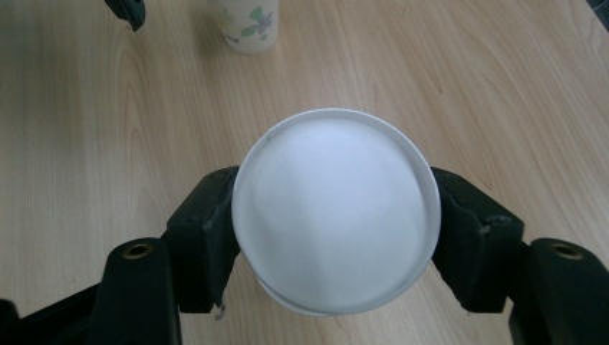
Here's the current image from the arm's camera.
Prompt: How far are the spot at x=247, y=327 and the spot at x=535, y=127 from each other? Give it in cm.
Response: The distance from the spot at x=247, y=327 to the spot at x=535, y=127 is 30.2 centimetres.

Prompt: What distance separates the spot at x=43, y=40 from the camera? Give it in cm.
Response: Measured from the camera, the spot at x=43, y=40 is 31.0 centimetres away.

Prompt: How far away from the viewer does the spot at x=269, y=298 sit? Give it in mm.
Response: The depth of the spot at x=269, y=298 is 240 millimetres.

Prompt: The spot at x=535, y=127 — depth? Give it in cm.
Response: The estimated depth of the spot at x=535, y=127 from the camera is 28.3 centimetres.

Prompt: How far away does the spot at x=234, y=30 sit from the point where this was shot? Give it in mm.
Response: The z-distance from the camera to the spot at x=234, y=30 is 271 millimetres.

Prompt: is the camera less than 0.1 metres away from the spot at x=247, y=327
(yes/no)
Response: no

